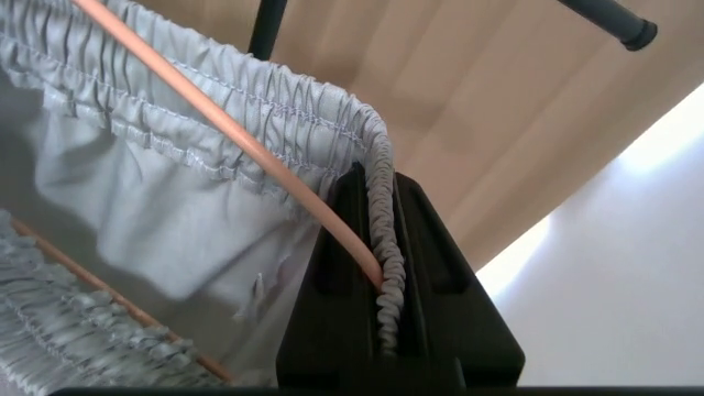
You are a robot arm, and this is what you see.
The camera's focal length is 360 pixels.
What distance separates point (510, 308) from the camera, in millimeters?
911 millimeters
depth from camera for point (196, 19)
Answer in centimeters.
51.8 centimeters
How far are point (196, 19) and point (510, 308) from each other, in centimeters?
92.4 centimeters
